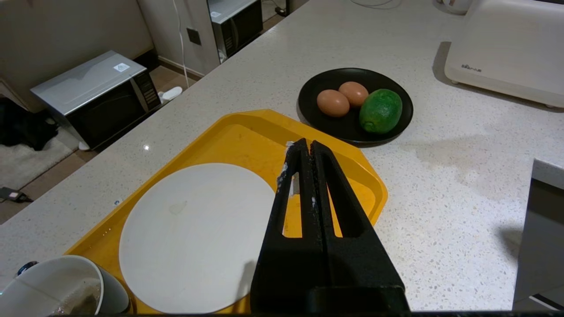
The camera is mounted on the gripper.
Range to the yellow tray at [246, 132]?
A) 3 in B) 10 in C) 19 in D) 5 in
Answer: C
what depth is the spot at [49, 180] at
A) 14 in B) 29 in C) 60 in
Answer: C
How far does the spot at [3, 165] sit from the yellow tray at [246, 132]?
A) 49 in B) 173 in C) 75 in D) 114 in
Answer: C
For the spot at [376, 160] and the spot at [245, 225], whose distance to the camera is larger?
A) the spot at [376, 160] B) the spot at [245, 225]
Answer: A
